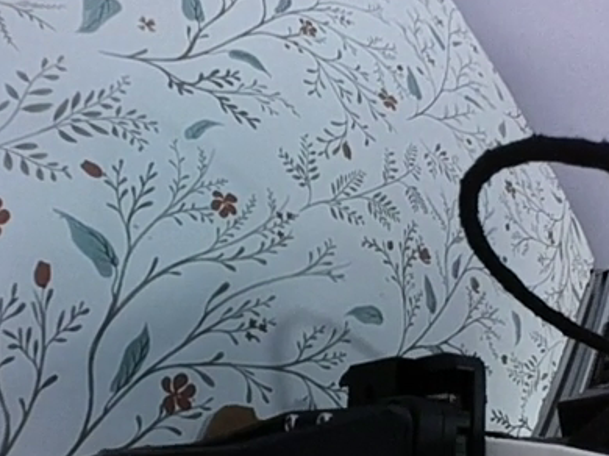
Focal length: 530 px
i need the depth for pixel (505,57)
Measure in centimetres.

60.1 cm

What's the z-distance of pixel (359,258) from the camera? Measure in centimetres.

28.4 cm

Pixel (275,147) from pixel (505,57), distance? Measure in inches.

17.7 in

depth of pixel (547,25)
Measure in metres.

0.556 m

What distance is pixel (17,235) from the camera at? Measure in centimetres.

17.0 cm

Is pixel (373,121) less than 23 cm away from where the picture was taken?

no

